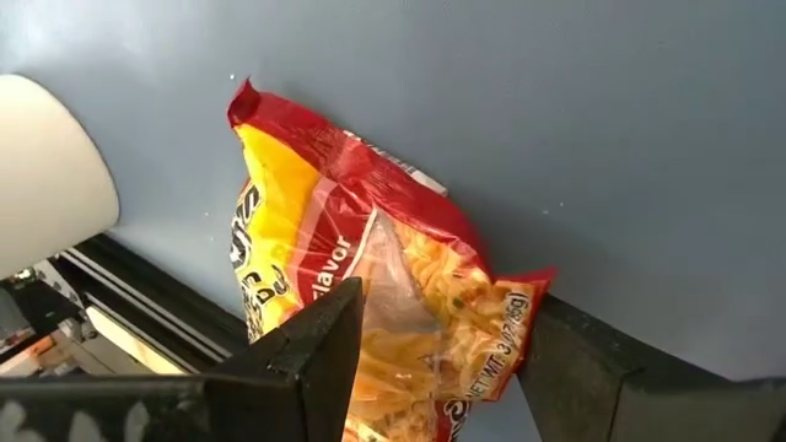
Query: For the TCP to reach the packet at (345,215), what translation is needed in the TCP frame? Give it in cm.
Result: 2.5cm left, then 1.8cm up, then 1.4cm forward
